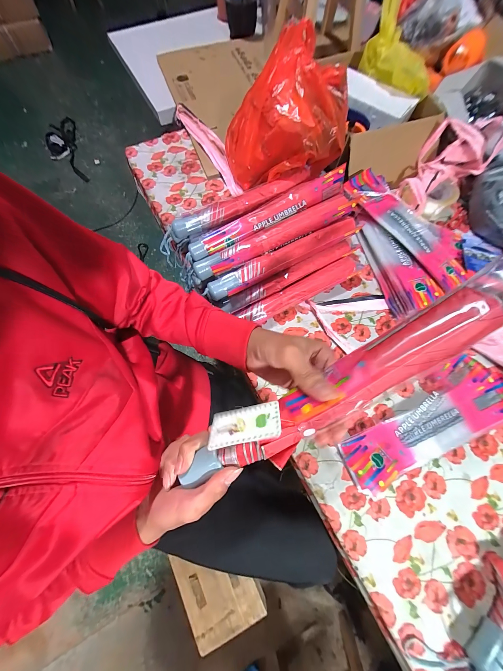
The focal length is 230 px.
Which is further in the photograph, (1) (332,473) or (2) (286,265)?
(2) (286,265)

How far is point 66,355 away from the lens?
8.17 inches

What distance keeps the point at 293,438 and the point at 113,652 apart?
4.518 feet

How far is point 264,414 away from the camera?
0.758ft

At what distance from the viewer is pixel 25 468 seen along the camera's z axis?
187 mm

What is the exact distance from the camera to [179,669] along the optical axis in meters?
0.852

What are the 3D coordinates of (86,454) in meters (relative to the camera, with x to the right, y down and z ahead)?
(-0.156, 0.112, 0.217)

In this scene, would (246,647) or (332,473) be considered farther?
(246,647)

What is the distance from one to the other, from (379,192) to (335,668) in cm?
155.0

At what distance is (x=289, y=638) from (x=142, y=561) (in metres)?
0.636

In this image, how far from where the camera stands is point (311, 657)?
86.1 centimetres

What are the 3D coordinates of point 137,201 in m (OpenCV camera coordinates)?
(-0.762, -0.891, 1.531)

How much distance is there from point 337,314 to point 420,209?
1.111 feet

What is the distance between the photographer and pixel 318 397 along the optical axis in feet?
0.670

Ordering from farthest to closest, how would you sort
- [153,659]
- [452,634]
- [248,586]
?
1. [153,659]
2. [248,586]
3. [452,634]

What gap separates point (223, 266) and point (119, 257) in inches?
8.55

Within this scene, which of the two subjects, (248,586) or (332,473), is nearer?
(332,473)

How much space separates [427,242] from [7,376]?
0.695 meters

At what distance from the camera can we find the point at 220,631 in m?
0.433

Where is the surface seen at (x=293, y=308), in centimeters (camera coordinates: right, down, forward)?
(9.2, -5.8, 49.9)

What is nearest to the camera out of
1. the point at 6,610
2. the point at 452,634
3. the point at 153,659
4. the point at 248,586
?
the point at 6,610

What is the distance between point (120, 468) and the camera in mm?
230

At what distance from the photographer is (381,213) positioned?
1.679ft
